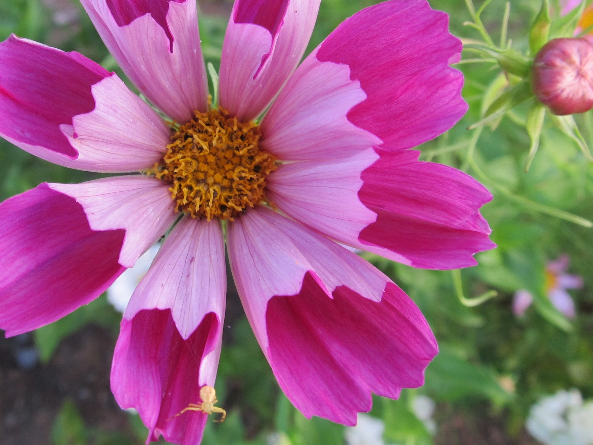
Q: the cosmos flower center at pixel (215,165) further from lens than point (412,375)
a. Yes
b. No
A: a. Yes
Q: depth of the pale pink petal at pixel (275,11)
a. 206mm
b. 39mm
c. 68mm
d. 118mm
A: d. 118mm
Q: Estimate depth: the flower petal at pixel (173,333).
a. 118mm
b. 199mm
c. 70mm
d. 337mm
A: a. 118mm
Q: How far does the camera sit from the yellow crab spider?
a. 224mm
b. 109mm
A: b. 109mm
Q: Estimate the distance that separates the flower petal at pixel (173,333) and point (350,71).
a. 42mm
b. 72mm
c. 25mm
A: a. 42mm
Q: Depth reading at point (434,91)?
a. 227mm
b. 52mm
c. 473mm
d. 109mm
A: d. 109mm
Q: Looking at this photo, what's the depth of point (386,366)?
a. 113mm
b. 55mm
c. 231mm
d. 27mm
A: a. 113mm
